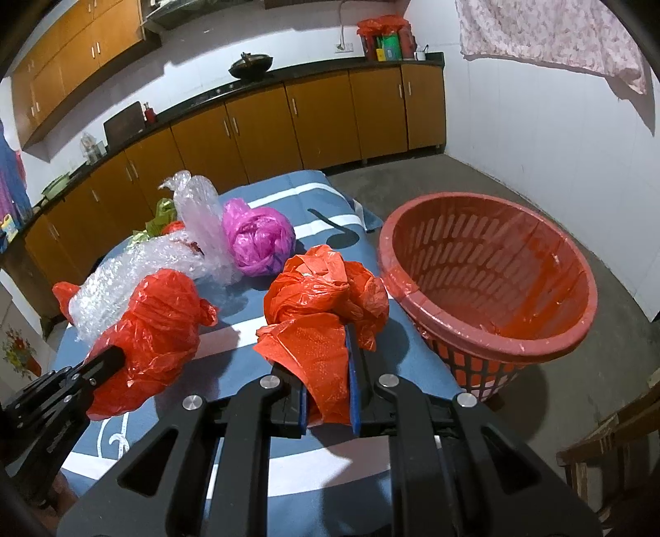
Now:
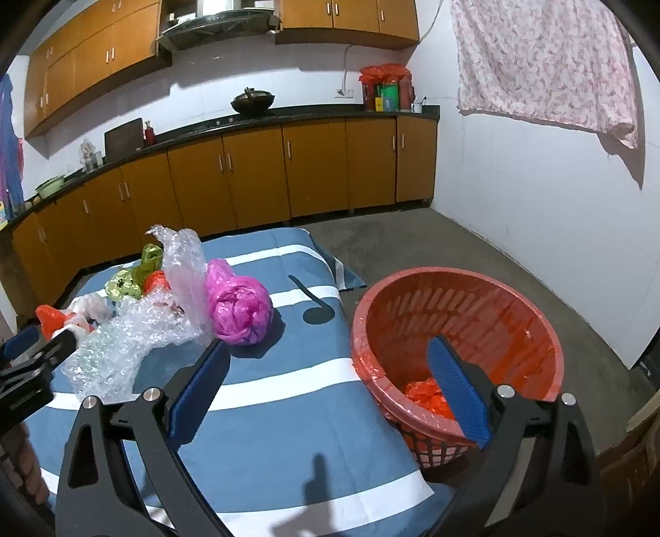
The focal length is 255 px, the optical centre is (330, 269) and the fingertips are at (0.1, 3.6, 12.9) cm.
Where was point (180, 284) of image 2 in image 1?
[194, 220]
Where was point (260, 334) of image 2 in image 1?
[283, 261]
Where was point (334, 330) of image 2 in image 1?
[360, 252]
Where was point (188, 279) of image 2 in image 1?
[203, 217]
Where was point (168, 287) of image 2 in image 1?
[184, 227]
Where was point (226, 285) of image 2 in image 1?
[245, 217]
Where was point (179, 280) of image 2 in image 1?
[192, 216]
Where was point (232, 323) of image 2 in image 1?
[254, 252]
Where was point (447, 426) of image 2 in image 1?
[490, 340]
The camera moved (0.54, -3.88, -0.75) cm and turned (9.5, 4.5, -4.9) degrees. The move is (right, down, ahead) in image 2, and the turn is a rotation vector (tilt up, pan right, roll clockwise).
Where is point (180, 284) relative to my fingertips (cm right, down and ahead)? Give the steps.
Same point in image 1: (194, 220)
Lens distortion: too large to triangulate
Depth ≈ 22.7 cm
Right of the camera ≈ -15.3 cm
Down from the camera ≈ 1.6 cm
From the fingertips = (right, down, depth) − fingertips = (-15.3, 1.6, 22.7) − (0.1, 3.6, 12.9) = (-15.4, -2.0, 9.8) cm
Between the fingers? no
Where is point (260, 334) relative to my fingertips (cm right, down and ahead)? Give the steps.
Same point in image 1: (283, 261)
Lens distortion: too large to triangulate
Depth ≈ 24.9 cm
Right of the camera ≈ -7.2 cm
Down from the camera ≈ 6.7 cm
From the fingertips = (right, down, depth) − fingertips = (-7.2, 6.7, 24.9) − (0.1, 3.6, 12.9) = (-7.3, 3.1, 12.0) cm
Between the fingers? no
